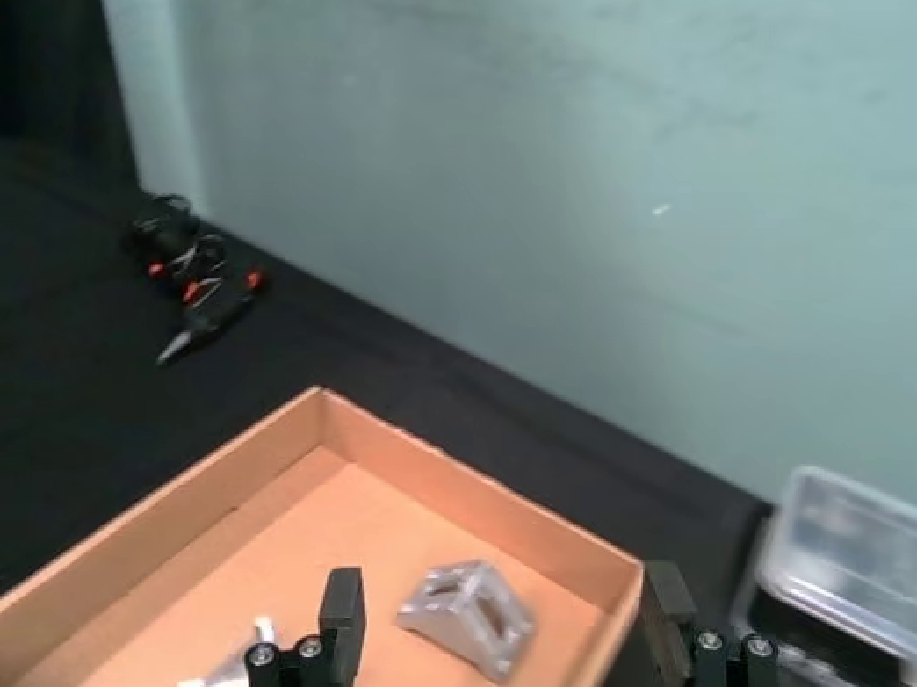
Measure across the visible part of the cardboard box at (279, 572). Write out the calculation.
Physical span ≈ 25.0 cm
Opposite edges: (1, 598), (603, 542)
Span in pixels = √((603 - 1)² + (598 - 542)²) = 605 px
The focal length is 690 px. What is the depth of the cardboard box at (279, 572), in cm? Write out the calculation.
Distance from the camera = focal length · physical span / span in pixels = 690 · 25.0 / 605 = 28.5 cm
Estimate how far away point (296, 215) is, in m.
0.97
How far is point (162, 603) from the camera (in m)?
0.31
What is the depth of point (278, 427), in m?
0.37
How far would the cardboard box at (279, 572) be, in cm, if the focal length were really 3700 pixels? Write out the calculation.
Distance from the camera = focal length · physical span / span in pixels = 3700 · 25.0 / 605 = 152.9 cm
